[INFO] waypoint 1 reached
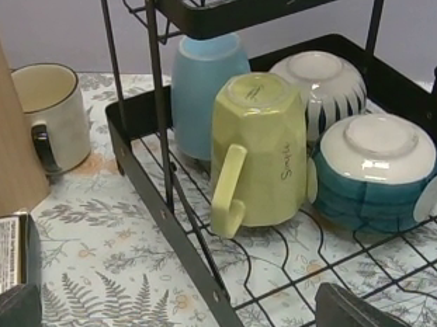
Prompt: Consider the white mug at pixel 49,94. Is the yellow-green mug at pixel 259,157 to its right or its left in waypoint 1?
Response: Right

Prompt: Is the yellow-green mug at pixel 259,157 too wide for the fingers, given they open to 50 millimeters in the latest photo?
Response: Yes

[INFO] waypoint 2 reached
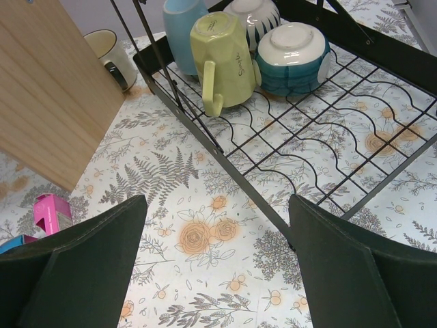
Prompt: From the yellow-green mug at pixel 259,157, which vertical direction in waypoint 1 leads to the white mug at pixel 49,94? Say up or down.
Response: Up

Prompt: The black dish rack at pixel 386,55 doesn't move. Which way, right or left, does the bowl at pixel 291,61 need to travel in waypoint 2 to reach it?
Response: Right

